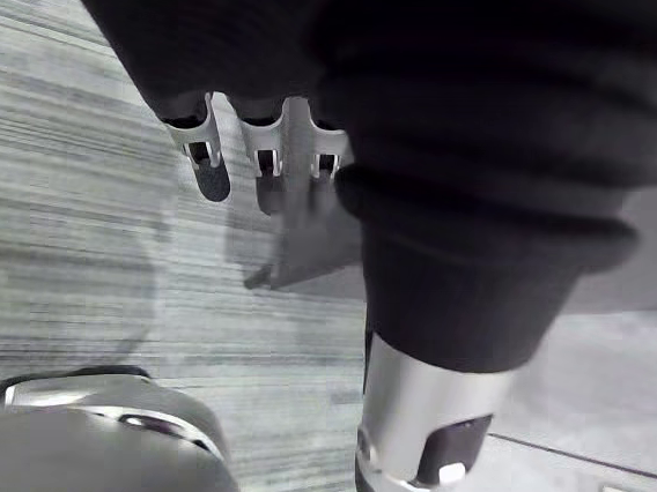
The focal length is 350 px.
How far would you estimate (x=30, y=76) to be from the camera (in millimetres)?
528

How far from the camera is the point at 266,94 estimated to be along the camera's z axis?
0.070m

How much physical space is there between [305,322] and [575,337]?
1.500ft

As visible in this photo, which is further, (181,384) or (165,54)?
(181,384)

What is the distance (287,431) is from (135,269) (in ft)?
1.302

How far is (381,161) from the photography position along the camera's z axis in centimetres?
5.6

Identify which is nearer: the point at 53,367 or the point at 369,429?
the point at 369,429

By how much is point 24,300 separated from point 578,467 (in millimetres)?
820

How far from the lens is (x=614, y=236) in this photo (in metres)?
0.050

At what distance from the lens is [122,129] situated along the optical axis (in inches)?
22.59

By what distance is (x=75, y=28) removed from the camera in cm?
56.7

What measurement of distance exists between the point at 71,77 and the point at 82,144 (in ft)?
0.347

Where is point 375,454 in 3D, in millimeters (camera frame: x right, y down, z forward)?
(11, 51, 83)

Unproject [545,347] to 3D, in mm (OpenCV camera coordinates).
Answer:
(349, 163, 548)

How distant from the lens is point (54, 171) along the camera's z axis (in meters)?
0.527

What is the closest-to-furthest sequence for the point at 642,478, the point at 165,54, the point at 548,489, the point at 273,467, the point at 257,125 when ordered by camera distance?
the point at 165,54
the point at 257,125
the point at 642,478
the point at 548,489
the point at 273,467

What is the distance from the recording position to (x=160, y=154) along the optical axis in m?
0.595

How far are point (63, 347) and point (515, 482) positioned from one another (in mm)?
737

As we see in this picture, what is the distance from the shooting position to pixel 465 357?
0.205 ft

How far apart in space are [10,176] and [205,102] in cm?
57.5

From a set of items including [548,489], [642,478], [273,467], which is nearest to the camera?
[642,478]

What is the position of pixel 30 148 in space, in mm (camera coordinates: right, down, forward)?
(-431, -141, 518)
